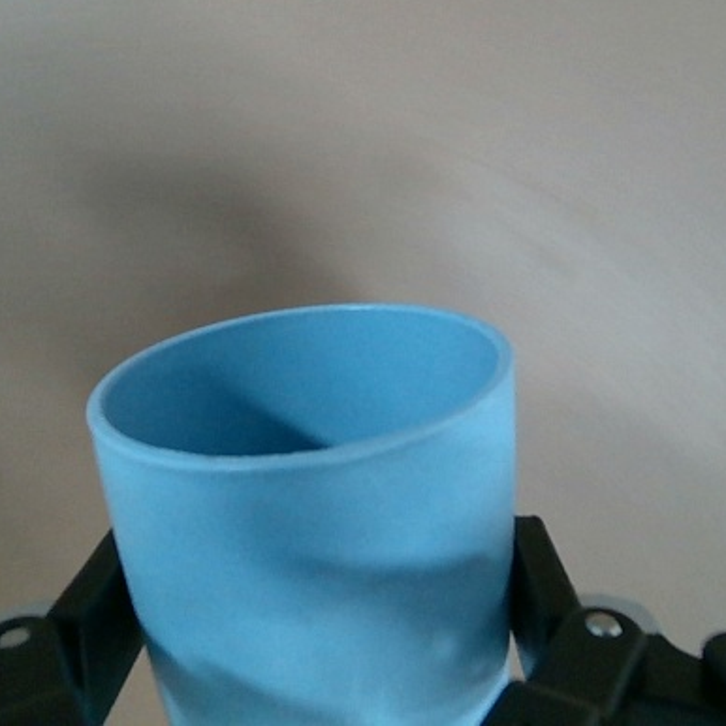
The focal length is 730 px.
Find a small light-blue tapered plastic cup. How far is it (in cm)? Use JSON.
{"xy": [309, 463], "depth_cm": 10.6}
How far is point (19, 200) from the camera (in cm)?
27.7
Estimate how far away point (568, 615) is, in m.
0.114
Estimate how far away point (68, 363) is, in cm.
28.2
